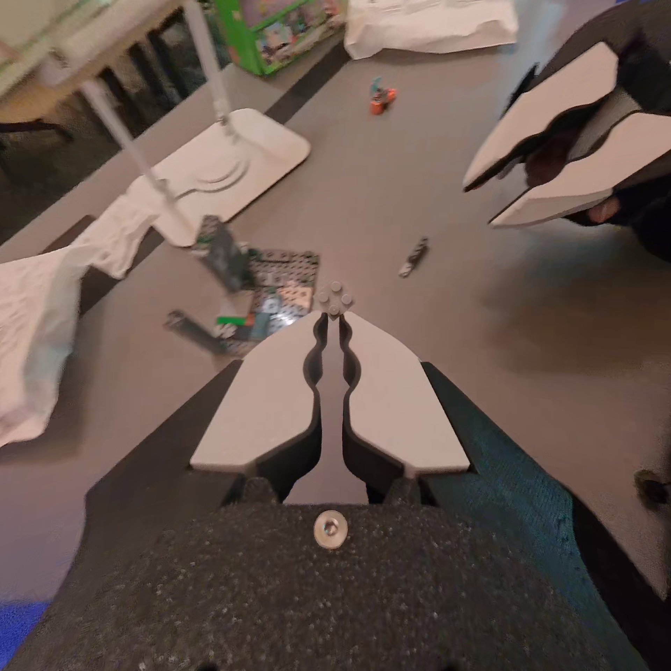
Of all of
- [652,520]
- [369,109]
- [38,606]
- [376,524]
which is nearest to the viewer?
[376,524]

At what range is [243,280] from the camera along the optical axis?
31.5 cm

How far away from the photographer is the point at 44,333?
271 mm

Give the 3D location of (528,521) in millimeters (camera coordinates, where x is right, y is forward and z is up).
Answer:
(37, 54, -36)

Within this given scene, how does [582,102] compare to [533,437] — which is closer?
[582,102]

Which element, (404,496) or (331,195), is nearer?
(404,496)

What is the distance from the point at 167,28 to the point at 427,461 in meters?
2.973

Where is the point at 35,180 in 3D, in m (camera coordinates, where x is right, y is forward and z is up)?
(-1.657, 1.555, 0.854)

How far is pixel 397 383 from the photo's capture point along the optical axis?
0.086m

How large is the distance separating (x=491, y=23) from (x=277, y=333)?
22.48 inches

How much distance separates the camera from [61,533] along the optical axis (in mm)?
245

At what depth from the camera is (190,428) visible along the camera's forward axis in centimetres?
7.0

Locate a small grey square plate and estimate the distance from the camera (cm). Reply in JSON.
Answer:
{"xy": [336, 297], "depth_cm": 13.7}

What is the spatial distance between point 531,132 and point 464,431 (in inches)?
6.95

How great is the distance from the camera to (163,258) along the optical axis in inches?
13.63

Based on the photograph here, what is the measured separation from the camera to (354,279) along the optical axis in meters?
0.307

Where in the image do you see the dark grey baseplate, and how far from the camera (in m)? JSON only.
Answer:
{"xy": [290, 263], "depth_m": 0.320}

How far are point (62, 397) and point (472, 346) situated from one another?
1.370 feet

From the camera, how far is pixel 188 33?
188.0 cm
